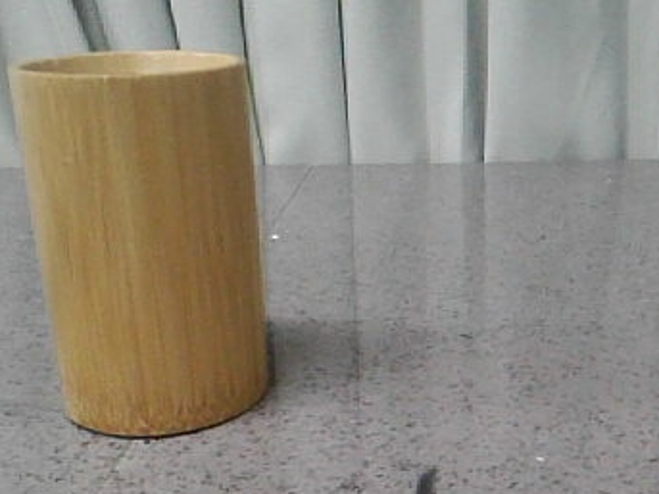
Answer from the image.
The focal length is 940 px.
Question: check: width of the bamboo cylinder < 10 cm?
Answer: Yes.

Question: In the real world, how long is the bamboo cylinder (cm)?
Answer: 14.9 cm.

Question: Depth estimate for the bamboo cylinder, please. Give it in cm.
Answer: 32.2 cm.

